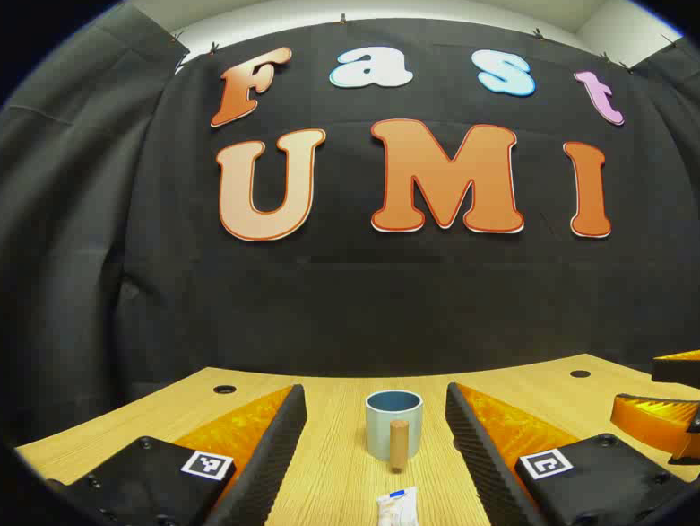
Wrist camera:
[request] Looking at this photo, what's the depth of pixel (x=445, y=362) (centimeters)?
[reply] 63.9cm
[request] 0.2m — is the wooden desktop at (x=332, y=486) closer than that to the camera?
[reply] no
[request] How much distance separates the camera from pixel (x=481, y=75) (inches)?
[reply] 24.5in
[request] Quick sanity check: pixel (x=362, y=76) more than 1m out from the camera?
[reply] no
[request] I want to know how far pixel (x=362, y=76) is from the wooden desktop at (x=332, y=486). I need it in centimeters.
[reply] 100.8cm
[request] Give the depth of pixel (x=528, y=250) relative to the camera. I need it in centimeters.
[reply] 61.4cm
